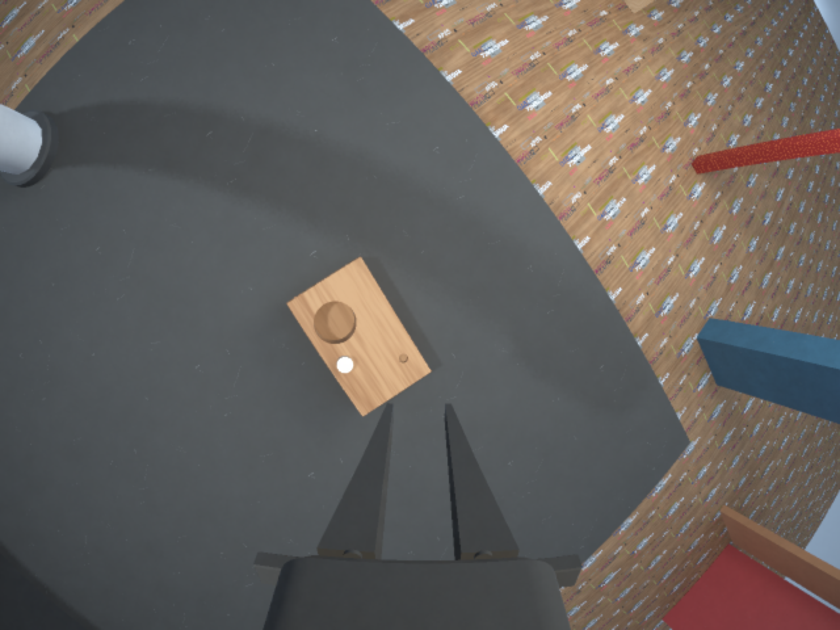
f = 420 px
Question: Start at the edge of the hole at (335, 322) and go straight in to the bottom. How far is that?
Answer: 2.3 centimeters

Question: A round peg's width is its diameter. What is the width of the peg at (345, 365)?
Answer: 1.5 centimeters

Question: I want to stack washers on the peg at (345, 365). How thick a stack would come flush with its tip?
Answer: 0.9 centimeters

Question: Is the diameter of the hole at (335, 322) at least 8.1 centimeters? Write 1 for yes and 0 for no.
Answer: 0

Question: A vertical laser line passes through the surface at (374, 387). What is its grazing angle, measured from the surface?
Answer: 90 degrees

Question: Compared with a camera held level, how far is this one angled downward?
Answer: 74 degrees

